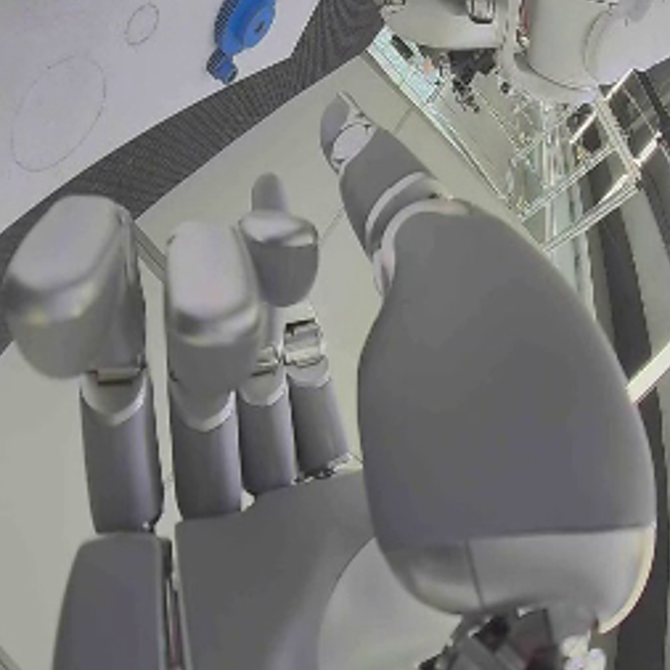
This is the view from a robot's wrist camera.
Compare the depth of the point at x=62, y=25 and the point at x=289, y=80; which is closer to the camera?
The point at x=62, y=25
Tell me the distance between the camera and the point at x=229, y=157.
20.0 inches
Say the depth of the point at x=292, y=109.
23.6 inches
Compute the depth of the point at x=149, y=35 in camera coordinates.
6.6 inches
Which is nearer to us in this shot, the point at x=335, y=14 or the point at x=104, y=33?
The point at x=104, y=33
